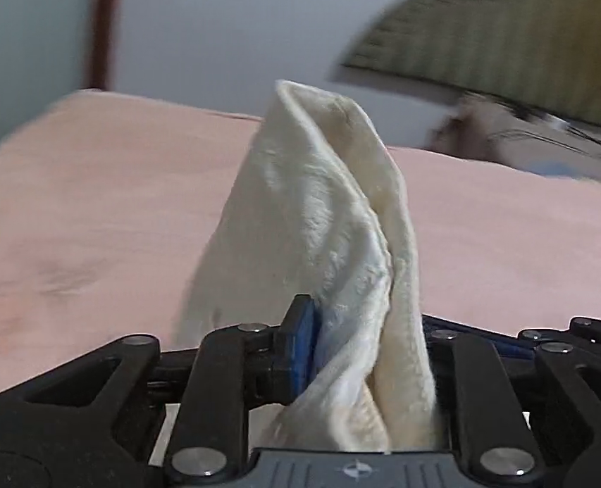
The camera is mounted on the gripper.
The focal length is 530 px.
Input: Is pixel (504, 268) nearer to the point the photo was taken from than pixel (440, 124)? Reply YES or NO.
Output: YES
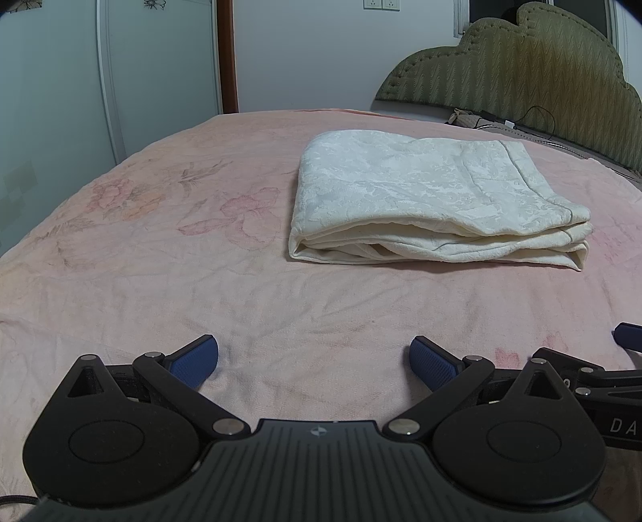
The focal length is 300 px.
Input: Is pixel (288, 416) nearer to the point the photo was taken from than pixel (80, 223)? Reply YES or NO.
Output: YES
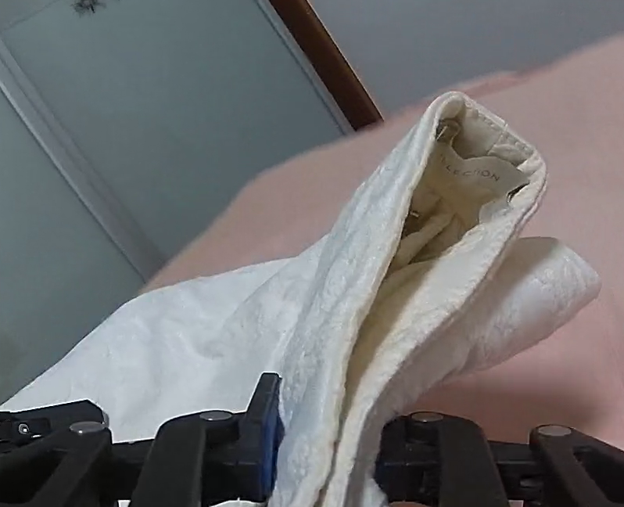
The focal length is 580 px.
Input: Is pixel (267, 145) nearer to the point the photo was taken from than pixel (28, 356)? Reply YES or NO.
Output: NO
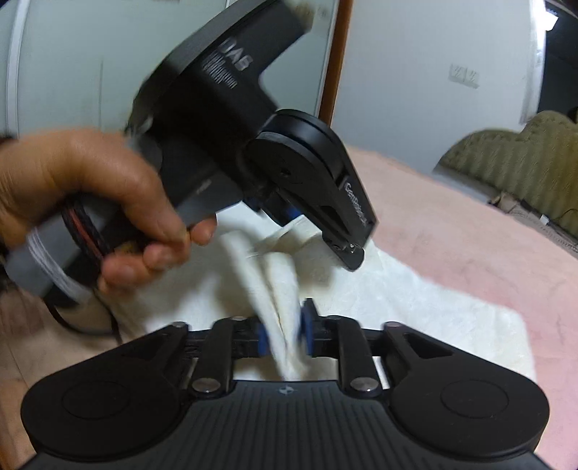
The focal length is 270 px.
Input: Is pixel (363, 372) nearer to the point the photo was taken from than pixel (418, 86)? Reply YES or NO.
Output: YES
